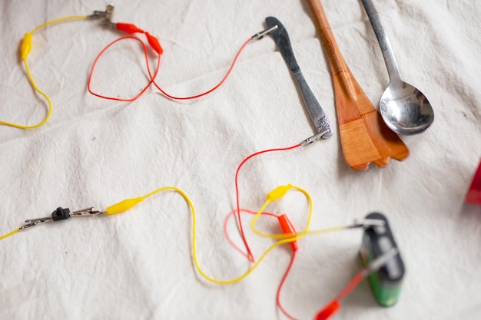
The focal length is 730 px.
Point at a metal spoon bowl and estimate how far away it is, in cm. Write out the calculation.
Pixel: (406, 109)
Edge pixels: (385, 90), (426, 128)
Apparent size = √((426 - 385)² + (128 - 90)²) = 56 px
Physical size ≈ 5.8 cm
Distance = focal length · physical size / apparent size = 730 · 5.8 / 56 = 75.6 cm
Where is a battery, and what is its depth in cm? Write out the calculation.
Pixel: (390, 269)
Edge pixels: (373, 212), (390, 305)
Apparent size = √((390 - 373)² + (305 - 212)²) = 95 px
Physical size ≈ 8.2 cm
Distance = focal length · physical size / apparent size = 730 · 8.2 / 95 = 63.0 cm
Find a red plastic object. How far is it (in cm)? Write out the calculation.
Pixel: (288, 229)
Edge pixels: (281, 215), (296, 250)
Apparent size = √((296 - 281)² + (250 - 215)²) = 38 px
Physical size ≈ 3.8 cm
Distance = focal length · physical size / apparent size = 730 · 3.8 / 38 = 73.0 cm
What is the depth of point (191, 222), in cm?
73.0
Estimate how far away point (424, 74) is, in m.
0.780
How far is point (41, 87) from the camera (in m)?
0.832
